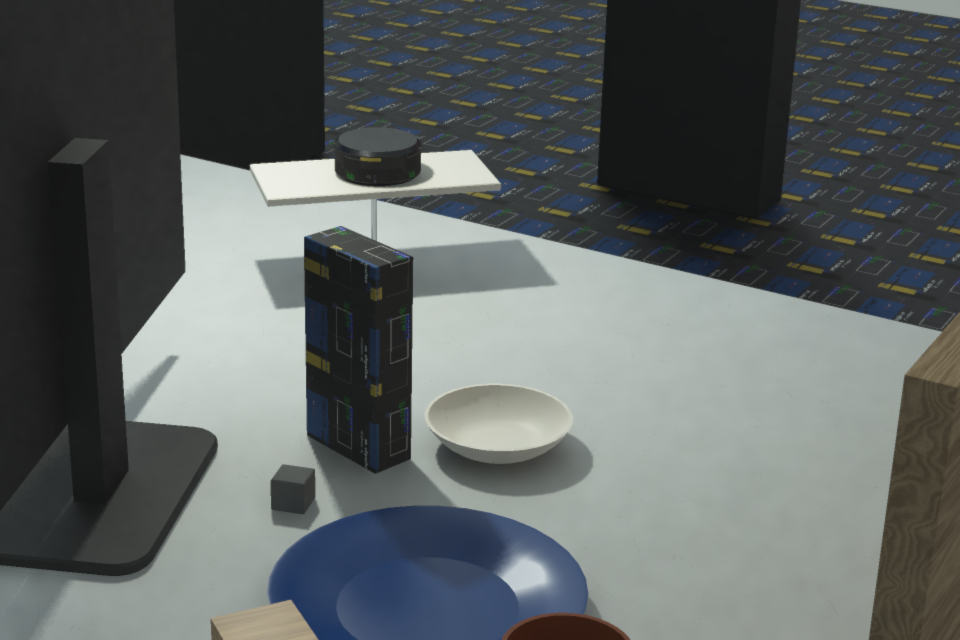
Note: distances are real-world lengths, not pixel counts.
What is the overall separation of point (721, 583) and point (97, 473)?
469 millimetres

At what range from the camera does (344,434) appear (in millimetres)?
1428

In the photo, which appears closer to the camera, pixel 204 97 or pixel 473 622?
pixel 473 622

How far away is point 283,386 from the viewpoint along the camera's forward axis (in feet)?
5.096

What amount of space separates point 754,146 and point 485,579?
253.0 cm

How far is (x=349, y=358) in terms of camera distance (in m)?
1.396

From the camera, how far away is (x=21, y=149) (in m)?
1.187

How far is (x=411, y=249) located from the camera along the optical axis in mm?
1859

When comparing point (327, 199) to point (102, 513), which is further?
point (327, 199)

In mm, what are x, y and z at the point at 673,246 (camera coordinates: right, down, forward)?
(390, -148, 3573)

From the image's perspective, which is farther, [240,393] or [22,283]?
[240,393]

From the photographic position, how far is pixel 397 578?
4.150 ft

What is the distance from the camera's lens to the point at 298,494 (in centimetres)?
134.5

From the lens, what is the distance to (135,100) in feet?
4.647

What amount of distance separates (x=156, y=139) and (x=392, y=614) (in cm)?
48.4

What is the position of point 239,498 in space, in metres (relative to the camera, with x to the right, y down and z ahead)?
(-0.186, 0.138, 1.372)

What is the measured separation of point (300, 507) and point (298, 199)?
42.1 centimetres
